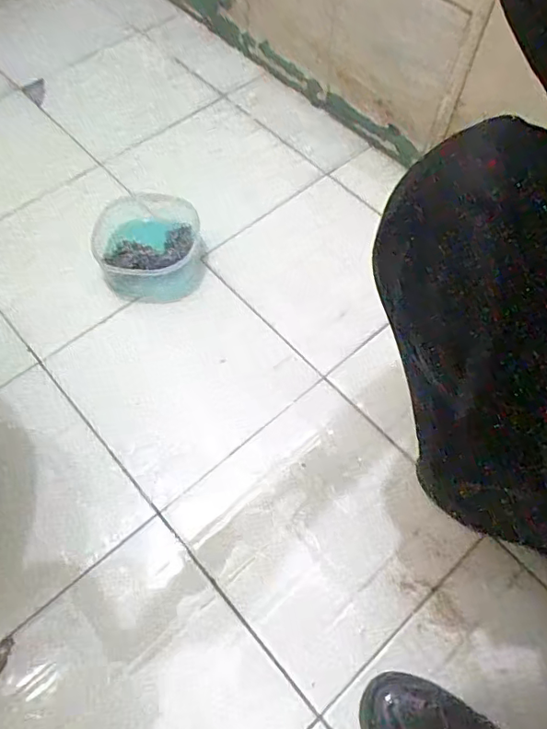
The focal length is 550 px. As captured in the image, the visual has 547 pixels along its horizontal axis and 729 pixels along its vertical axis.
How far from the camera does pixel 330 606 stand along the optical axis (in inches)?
21.88

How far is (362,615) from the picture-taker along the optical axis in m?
0.550

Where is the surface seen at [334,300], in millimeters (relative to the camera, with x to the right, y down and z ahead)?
(85, -89, 758)

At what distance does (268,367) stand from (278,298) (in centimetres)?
10.8

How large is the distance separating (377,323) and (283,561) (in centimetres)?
33.8

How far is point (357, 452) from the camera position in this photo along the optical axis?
0.640 metres

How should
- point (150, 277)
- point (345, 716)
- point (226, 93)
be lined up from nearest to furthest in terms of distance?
point (345, 716) → point (150, 277) → point (226, 93)

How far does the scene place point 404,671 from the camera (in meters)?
0.526

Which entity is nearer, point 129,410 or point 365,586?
point 365,586

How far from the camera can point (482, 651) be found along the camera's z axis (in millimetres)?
538

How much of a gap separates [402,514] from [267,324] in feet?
0.981

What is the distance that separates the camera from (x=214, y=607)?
55.5 centimetres

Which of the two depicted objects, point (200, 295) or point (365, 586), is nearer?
point (365, 586)

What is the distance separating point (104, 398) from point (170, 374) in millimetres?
87

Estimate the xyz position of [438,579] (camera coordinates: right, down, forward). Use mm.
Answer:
(172, 224, 567)

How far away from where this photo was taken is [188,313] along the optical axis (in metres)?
0.729

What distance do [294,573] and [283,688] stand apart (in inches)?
4.12

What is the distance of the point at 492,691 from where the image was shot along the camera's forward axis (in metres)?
0.517

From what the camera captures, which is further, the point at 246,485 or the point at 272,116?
the point at 272,116

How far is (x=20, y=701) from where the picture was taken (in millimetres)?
498

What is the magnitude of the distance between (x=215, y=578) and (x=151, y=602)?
6.7cm

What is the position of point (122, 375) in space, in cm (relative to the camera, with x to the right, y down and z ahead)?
(-19.0, 1.3, 68.8)

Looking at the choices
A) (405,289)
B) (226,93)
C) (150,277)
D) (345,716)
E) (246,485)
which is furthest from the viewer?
(226,93)
